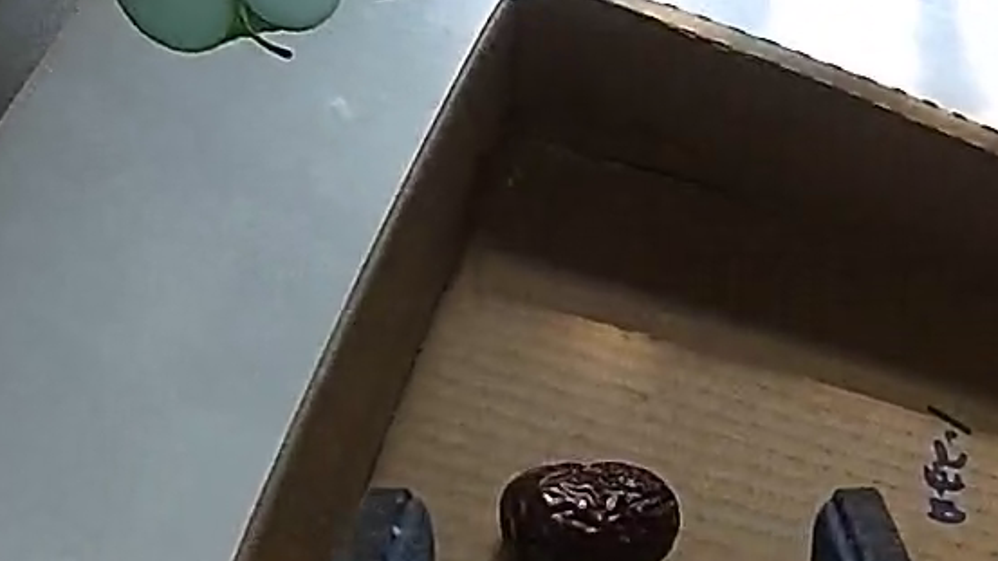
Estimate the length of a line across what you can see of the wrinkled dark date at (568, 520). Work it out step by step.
Physical size ≈ 2.7 cm
Edges: (502, 520), (677, 520)
Apparent size = 677 − 502 = 175 px
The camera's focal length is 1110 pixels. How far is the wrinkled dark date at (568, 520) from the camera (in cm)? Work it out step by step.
Distance from the camera = focal length × physical size / apparent size = 1110 × 2.7 / 175 = 17.1 cm
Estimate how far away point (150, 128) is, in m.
0.183
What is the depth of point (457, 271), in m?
0.197
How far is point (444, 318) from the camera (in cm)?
19.1
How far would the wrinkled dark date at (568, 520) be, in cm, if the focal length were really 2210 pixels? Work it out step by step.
Distance from the camera = focal length × physical size / apparent size = 2210 × 2.7 / 175 = 34.1 cm
